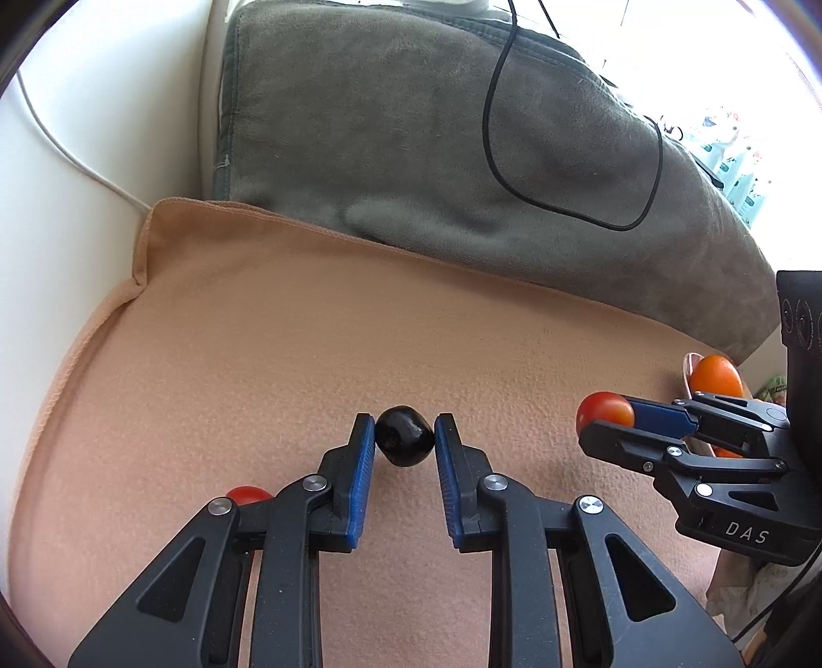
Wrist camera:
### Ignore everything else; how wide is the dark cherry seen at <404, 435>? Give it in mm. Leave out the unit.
21

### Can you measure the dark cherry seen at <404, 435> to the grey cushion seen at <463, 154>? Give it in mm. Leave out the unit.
180

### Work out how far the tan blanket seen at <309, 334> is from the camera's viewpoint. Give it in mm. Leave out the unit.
175

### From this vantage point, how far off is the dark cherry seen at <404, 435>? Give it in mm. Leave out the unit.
116

